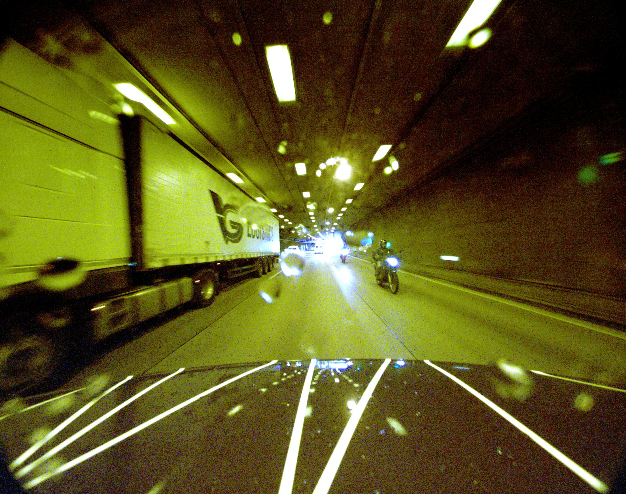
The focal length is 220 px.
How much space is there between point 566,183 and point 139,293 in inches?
386

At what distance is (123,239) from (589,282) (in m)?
9.47

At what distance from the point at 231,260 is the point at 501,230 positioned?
9185 millimetres

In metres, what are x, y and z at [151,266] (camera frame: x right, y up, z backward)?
(-2.83, -0.29, -3.83)

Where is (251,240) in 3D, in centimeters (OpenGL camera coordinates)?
(-283, 40, -987)

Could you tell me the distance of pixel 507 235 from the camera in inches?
282

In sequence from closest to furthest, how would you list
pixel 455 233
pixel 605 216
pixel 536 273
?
pixel 605 216 → pixel 536 273 → pixel 455 233

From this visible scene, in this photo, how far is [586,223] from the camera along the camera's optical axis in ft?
16.6

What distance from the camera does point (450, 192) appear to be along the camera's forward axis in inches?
393

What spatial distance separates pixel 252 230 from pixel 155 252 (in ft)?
20.0

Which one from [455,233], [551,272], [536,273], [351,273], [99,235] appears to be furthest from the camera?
[351,273]

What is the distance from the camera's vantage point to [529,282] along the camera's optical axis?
21.4 ft

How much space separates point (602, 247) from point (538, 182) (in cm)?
223

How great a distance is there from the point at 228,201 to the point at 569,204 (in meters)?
9.33

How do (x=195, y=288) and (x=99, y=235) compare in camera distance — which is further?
(x=195, y=288)

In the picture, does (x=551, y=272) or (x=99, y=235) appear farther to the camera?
(x=551, y=272)

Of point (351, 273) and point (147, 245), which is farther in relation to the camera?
point (351, 273)

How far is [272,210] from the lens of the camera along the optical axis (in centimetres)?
1860

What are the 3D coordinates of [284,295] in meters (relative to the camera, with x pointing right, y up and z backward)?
(-1.03, -1.59, -7.60)

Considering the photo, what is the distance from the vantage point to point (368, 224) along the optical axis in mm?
27344

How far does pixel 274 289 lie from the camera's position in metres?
8.74

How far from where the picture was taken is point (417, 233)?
13706 millimetres

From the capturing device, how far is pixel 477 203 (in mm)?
8407
